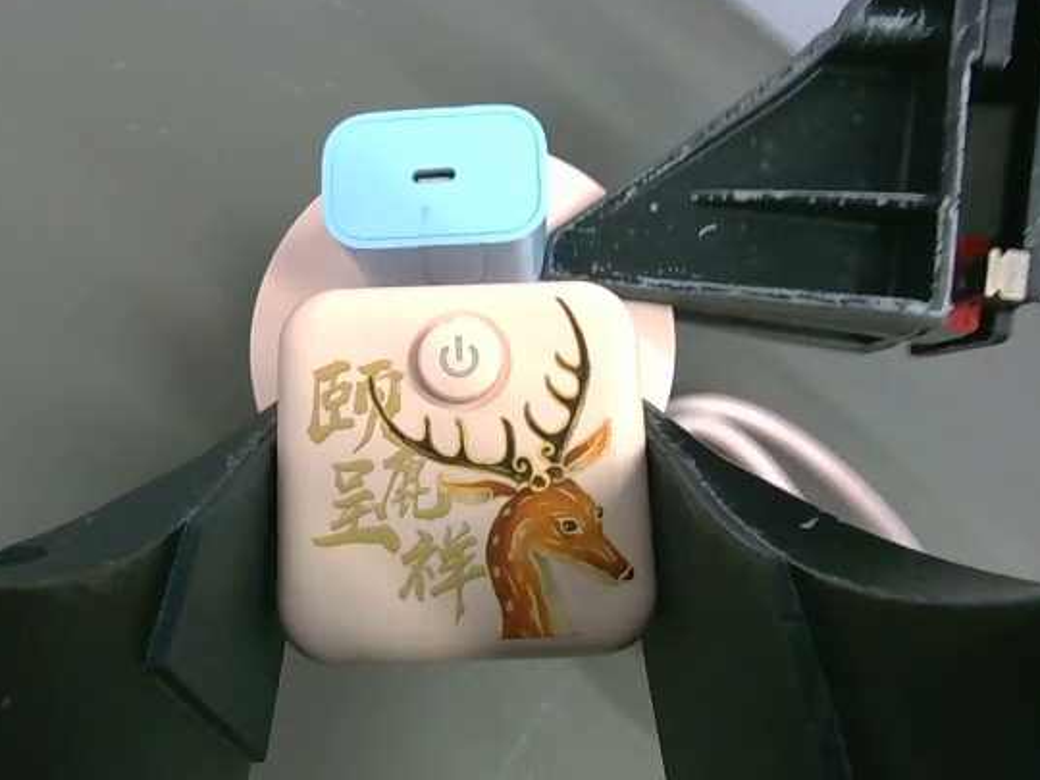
Q1. the deer-print cube seen at (463,495) how wide
A1. 0.053 meters.

Q2. Seen from the camera, which is farther off, the light blue plug seen at (434,193) or the deer-print cube seen at (463,495)?
A2. The light blue plug.

